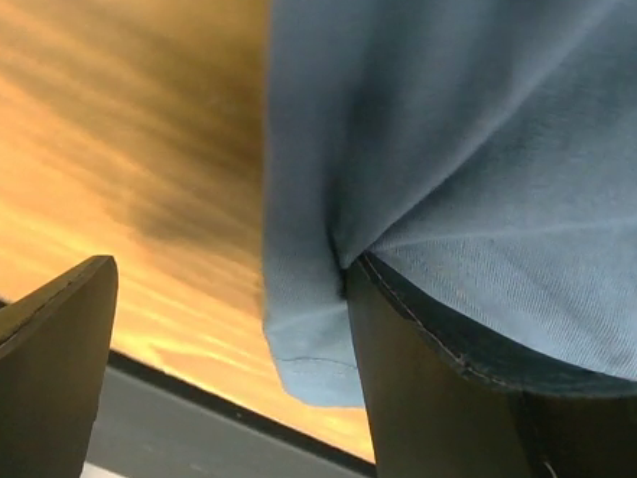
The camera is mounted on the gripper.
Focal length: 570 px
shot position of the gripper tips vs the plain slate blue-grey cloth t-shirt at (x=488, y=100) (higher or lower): lower
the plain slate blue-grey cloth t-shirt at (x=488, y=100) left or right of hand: right
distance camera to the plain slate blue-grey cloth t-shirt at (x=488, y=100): 10.7 centimetres
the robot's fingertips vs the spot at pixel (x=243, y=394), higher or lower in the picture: higher
